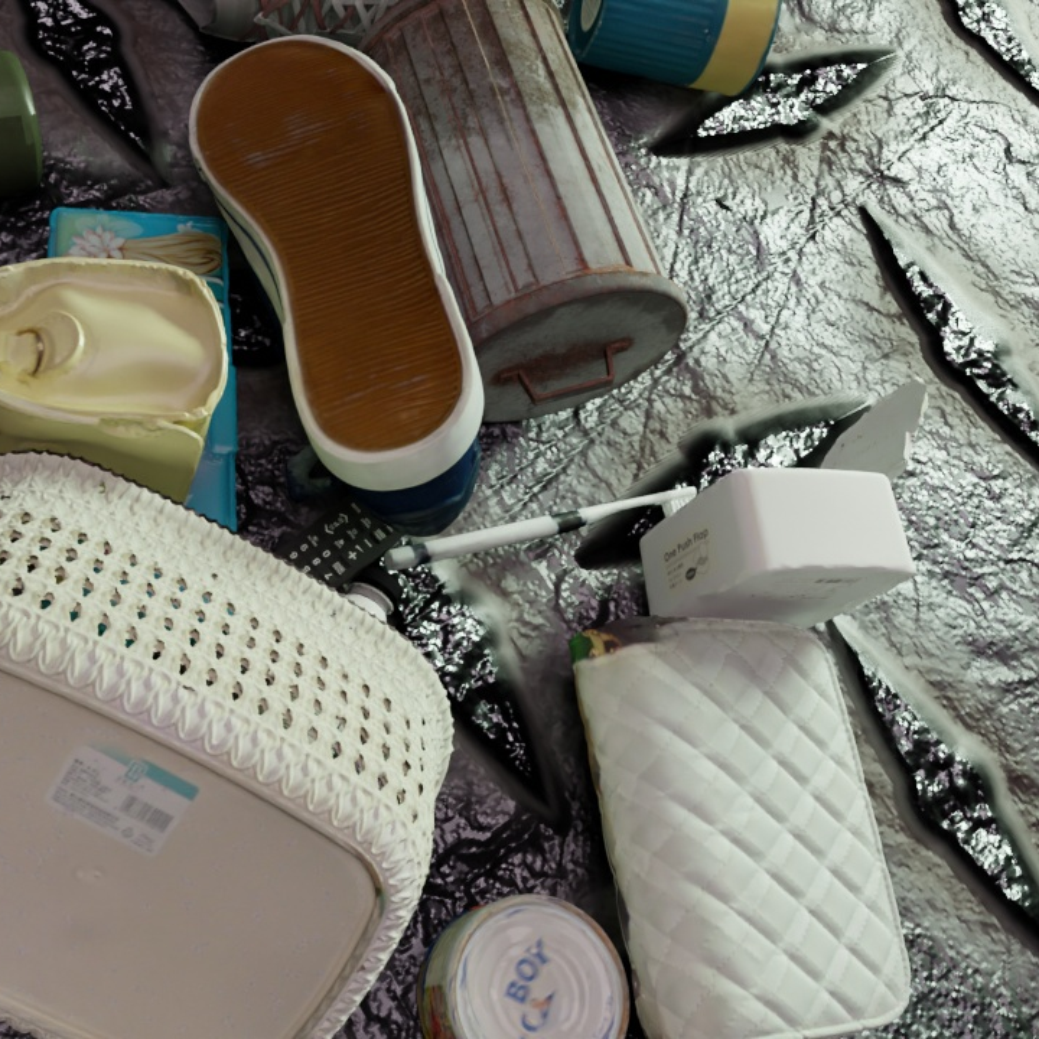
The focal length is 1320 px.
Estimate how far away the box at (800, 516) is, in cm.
67.5
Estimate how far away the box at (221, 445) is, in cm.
64.9
